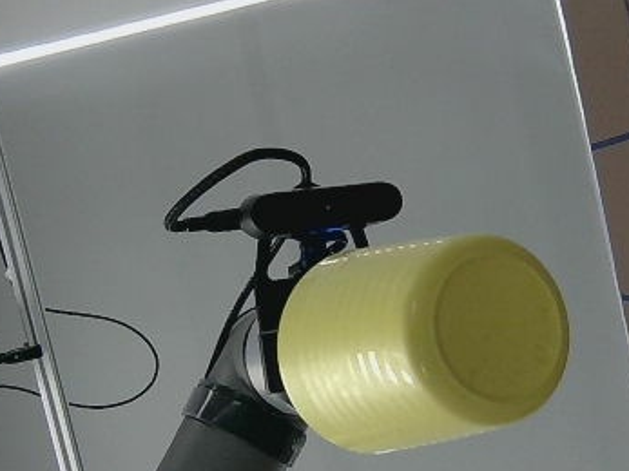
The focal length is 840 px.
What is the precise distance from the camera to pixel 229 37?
8.222 ft

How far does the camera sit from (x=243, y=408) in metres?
0.511

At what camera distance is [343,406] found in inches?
10.15

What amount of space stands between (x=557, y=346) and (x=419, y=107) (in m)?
2.300

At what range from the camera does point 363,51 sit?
2.503 metres

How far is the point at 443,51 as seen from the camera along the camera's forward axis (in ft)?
8.197

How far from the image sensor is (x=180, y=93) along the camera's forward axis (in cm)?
251.6

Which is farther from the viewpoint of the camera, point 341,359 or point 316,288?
point 316,288

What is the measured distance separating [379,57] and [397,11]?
13.7 cm

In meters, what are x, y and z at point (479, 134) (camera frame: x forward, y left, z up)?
(2.508, -0.483, 0.294)

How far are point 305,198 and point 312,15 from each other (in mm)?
2158

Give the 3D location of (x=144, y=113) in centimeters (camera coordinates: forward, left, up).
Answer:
(252.2, 50.7, 36.3)

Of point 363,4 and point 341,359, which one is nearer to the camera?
point 341,359

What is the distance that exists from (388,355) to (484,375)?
0.028m

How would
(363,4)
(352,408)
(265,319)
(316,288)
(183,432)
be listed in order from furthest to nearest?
(363,4), (183,432), (265,319), (316,288), (352,408)

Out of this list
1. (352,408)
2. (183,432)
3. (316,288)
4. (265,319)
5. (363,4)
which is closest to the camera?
(352,408)

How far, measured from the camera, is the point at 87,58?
2.522m

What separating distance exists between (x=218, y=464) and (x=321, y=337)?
26.1 centimetres

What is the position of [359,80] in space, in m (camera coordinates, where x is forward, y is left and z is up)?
(2.507, -0.132, 0.453)

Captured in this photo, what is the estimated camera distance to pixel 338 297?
10.72 inches

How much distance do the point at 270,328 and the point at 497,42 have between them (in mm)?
2204

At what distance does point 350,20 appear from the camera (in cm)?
249.7
